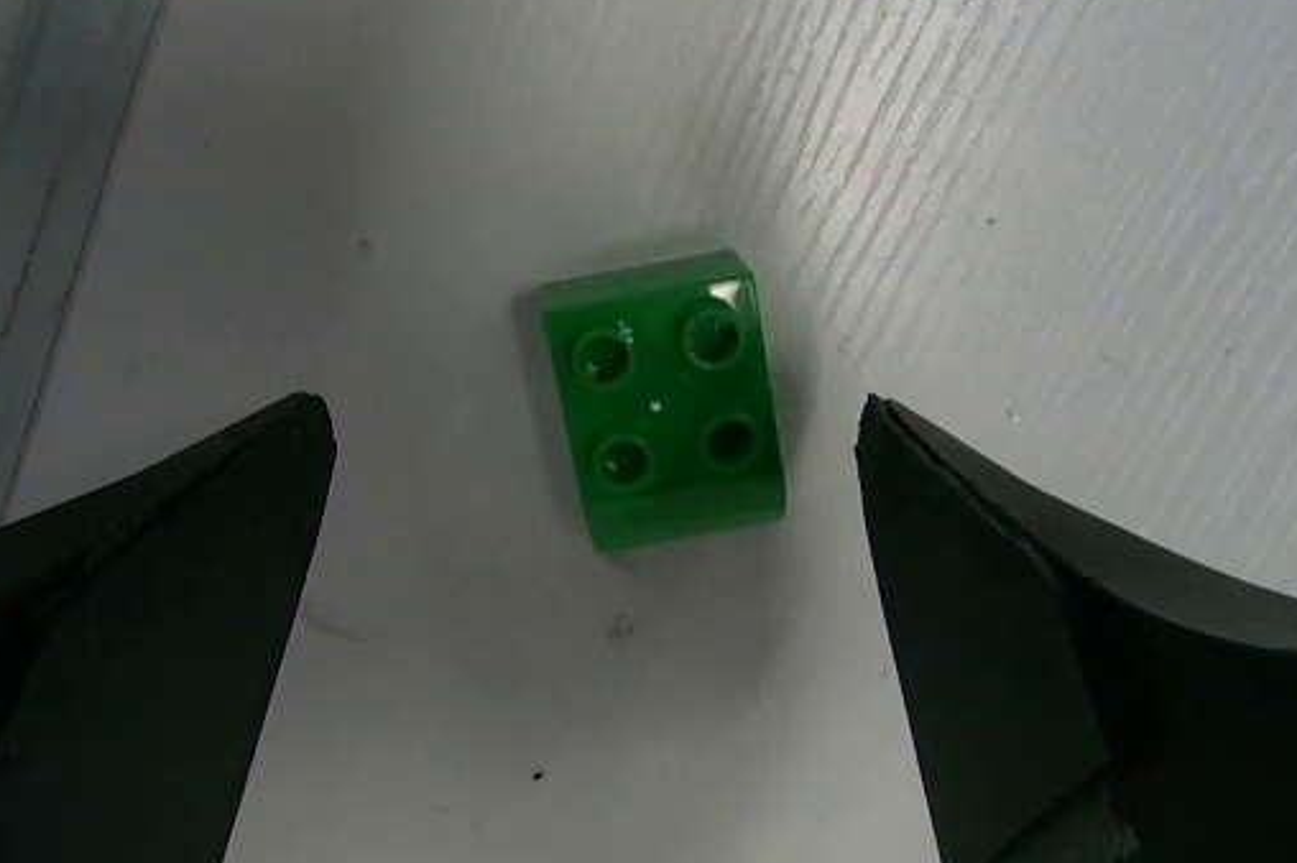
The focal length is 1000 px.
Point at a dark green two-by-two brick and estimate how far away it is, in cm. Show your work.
Position in the image: (659, 356)
Endpoints: (564, 421), (770, 381)
Size in the image = sqrt((770 - 564)^2 + (421 - 381)^2) = 210 px
Physical size ≈ 3.2 cm
Distance from the camera = focal length * physical size / size in the image = 1000 * 3.2 / 210 = 15.2 cm
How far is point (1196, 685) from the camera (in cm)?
6.1
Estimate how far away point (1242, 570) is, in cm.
18.5
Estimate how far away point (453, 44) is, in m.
0.155
